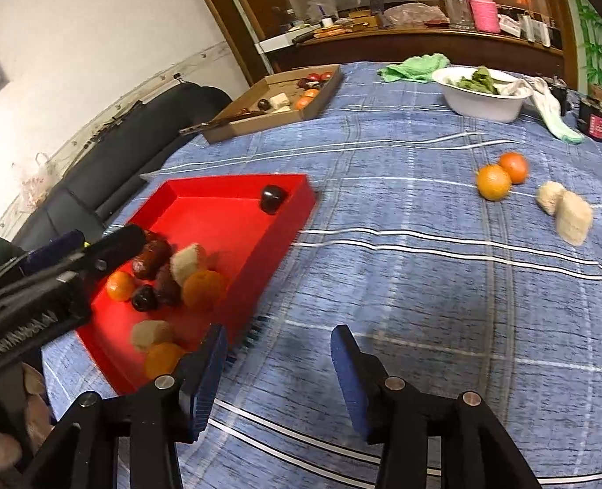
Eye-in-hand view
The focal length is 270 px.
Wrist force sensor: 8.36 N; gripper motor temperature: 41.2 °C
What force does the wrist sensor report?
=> 8.36 N
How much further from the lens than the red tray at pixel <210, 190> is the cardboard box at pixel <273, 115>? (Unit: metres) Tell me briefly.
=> 0.062 m farther.
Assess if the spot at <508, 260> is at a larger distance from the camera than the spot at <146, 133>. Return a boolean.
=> false
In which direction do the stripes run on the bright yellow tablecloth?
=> The tablecloth is not yellow; it is blue with white stripes running across it.
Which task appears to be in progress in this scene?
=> Sorting fruit and other small items
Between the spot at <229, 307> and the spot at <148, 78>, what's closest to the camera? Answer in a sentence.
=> It looks like the spot at <229, 307> is nearer.
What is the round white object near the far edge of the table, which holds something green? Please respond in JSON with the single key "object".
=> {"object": "bowl"}
